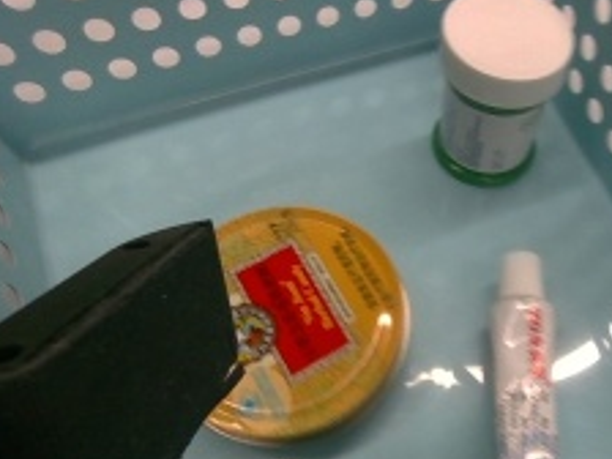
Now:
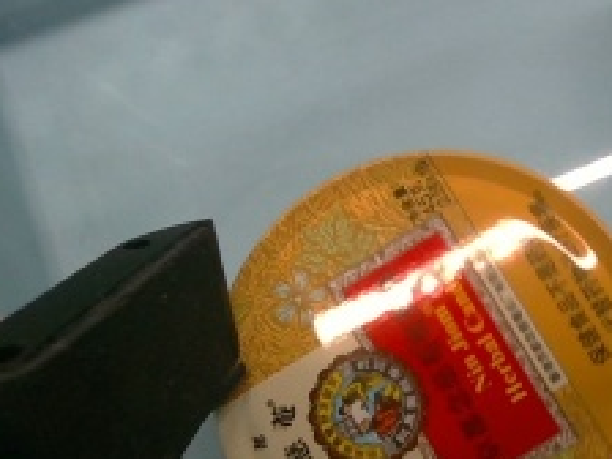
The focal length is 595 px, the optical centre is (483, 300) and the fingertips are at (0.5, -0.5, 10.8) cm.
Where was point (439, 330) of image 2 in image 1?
[288, 293]
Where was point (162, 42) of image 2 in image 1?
[137, 159]
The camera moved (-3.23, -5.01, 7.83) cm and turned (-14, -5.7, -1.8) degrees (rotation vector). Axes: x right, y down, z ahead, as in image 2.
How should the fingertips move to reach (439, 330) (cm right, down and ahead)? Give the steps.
Match in image 1: (288, 293)
Lens distortion: small
Without the rotation = (288, 293) rotated by (14, 5.7, 1.8) degrees = (349, 141)
Parallax in y = 141 - 330 = -189 px
Pixels from centre = 141 - 300 = -159 px
Depth = (focal length · move down - pixels from centre · move ahead) / parallax = (595 · (-5.01) - (-159) · 7.83) / (-189) = (-2980.95 - (-1244.97)) / (-189) = -1735.98 / (-189) = 9.2 cm
Right of the camera = (x - centre x) · depth / focal length = (439 - 483) · 9.2 / 595 = -0.7 cm
Down from the camera = (y - centre y) · depth / focal length = (330 - 300) · 9.2 / 595 = 0.5 cm
From the fingertips = (right, down, depth) - fingertips = (-0.7, 0.5, 9.2) - (0.5, -0.5, 10.8) = (-1.2, 1.0, -1.6) cm
Between the fingers? yes
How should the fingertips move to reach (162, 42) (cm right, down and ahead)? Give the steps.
Match in image 1: (137, 159)
Lens distortion: small
Without the rotation = (137, 159) rotated by (14, 5.7, 1.8) degrees = (191, -6)
Parallax in y = -6 - 42 = -48 px
Pixels from centre = -6 - 300 = -306 px
Depth = (focal length · move down - pixels from centre · move ahead) / parallax = (595 · (-5.01) - (-306) · 7.83) / (-48) = (-2980.95 - (-2395.98)) / (-48) = -584.97 / (-48) = 12.2 cm
Right of the camera = (x - centre x) · depth / focal length = (162 - 483) · 12.2 / 595 = -6.6 cm
Down from the camera = (y - centre y) · depth / focal length = (42 - 300) · 12.2 / 595 = -5.3 cm
From the fingertips = (right, down, depth) - fingertips = (-6.6, -5.3, 12.2) - (0.5, -0.5, 10.8) = (-7.1, -4.8, 1.4) cm
Between the fingers? no
